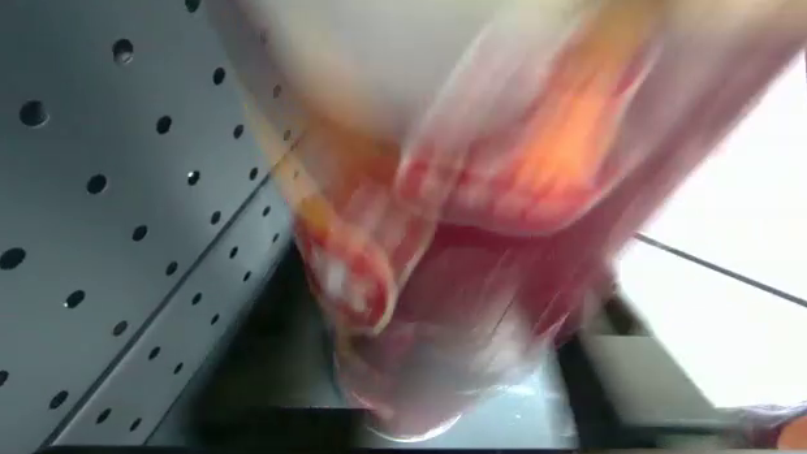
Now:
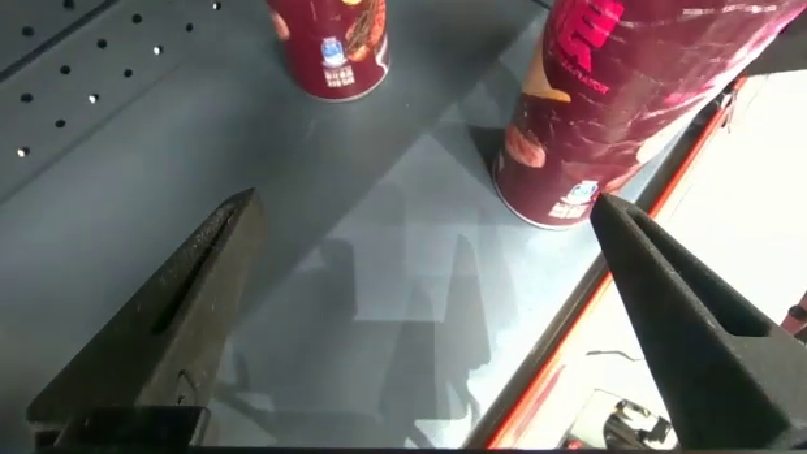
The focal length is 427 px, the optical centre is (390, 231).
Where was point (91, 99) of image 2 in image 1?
out of view
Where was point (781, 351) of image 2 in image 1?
on the gripper
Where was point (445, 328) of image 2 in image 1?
out of view
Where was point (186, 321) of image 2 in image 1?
on the gripper
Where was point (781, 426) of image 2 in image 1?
on the gripper
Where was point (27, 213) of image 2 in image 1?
out of view
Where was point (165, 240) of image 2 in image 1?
out of view
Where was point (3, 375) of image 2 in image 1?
out of view
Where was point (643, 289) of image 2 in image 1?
on the gripper
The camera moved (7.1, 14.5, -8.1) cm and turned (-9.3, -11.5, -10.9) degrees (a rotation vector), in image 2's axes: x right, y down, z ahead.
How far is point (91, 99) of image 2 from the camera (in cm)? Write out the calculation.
Same point in image 1: out of view, so can't triangulate
Depth by eye ≈ 23.7 cm
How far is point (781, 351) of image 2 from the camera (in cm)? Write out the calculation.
Same point in image 1: it moves with the camera, so can't triangulate
Depth by eye ≈ 7.5 cm
